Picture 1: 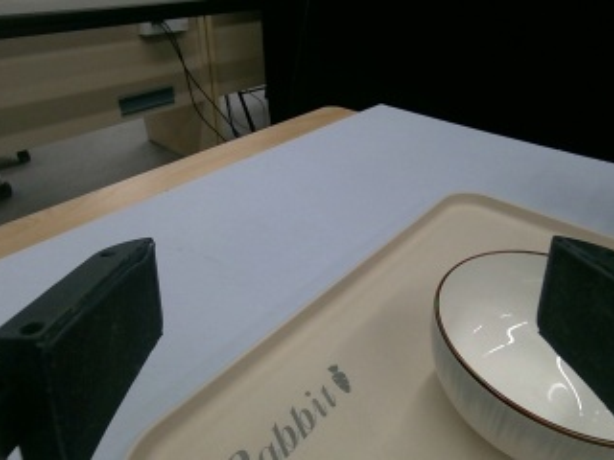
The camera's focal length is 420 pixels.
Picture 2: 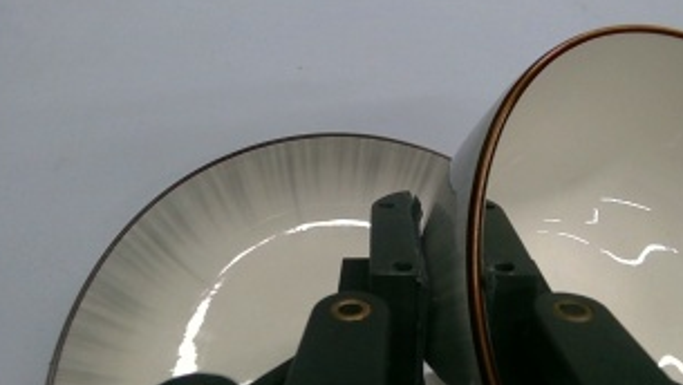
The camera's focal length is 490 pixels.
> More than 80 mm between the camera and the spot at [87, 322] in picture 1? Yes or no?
No
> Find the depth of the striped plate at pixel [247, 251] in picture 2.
187 mm
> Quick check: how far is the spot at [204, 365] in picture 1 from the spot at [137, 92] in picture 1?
1348 mm
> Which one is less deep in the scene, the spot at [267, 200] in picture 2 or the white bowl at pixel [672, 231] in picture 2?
The white bowl at pixel [672, 231] in picture 2
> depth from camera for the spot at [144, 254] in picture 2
164 mm
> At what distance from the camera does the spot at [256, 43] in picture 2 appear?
259 mm
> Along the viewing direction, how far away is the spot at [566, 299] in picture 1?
85 mm
